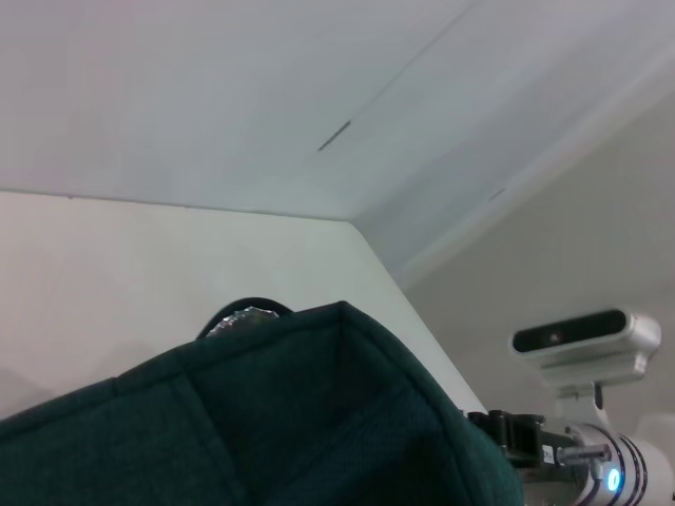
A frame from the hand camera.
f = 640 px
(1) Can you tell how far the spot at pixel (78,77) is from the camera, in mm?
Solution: 378 mm
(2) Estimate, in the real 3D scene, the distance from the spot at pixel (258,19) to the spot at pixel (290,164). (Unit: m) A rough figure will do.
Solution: 0.22 m
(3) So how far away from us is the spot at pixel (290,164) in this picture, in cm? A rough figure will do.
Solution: 63 cm
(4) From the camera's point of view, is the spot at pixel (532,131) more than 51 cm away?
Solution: Yep
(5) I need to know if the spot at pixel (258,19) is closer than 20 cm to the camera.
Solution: Nope
